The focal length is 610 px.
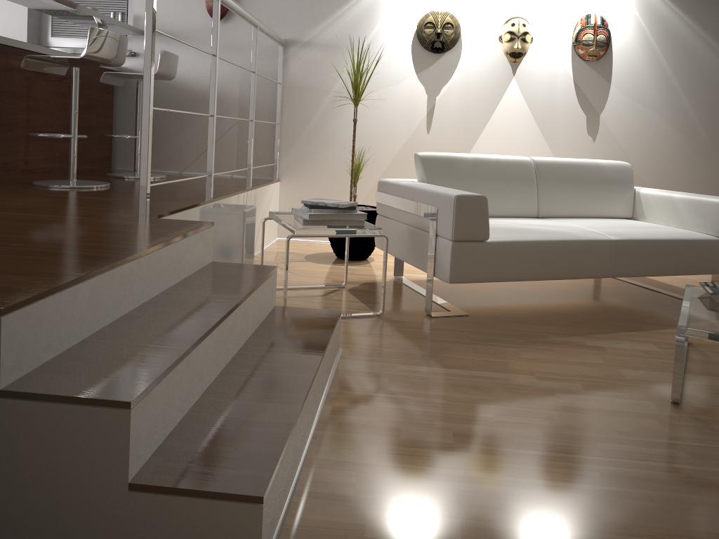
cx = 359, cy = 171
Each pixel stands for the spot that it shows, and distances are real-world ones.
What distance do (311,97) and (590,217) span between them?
6.97 feet

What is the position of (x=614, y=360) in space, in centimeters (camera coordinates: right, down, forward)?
(98, 72, 235)

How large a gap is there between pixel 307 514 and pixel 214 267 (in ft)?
3.58

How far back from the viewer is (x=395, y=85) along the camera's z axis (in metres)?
4.52

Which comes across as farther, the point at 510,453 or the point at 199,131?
the point at 199,131

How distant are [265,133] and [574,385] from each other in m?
3.09

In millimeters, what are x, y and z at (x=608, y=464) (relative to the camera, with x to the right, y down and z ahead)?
(635, 748, 1569)

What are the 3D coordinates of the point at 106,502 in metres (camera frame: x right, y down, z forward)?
(-0.46, 0.60, 1.12)

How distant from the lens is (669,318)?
9.83 feet

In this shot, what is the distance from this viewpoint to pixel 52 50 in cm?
378

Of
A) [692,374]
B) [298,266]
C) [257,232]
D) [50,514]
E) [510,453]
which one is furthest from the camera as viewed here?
[257,232]

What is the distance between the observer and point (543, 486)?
1449mm

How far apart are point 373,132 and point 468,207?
1.98 m

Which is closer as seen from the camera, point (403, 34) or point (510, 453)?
point (510, 453)

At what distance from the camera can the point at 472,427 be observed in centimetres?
173

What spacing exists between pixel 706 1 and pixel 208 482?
4.52 metres

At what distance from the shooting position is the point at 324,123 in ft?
15.0

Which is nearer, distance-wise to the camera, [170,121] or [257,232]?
[257,232]

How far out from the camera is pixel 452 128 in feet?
14.7

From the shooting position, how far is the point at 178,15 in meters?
4.63

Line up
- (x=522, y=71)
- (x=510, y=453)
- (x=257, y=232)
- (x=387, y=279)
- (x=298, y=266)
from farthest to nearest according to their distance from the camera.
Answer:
1. (x=522, y=71)
2. (x=257, y=232)
3. (x=298, y=266)
4. (x=387, y=279)
5. (x=510, y=453)

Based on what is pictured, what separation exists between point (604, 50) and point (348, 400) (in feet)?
11.2

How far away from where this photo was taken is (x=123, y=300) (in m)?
1.61
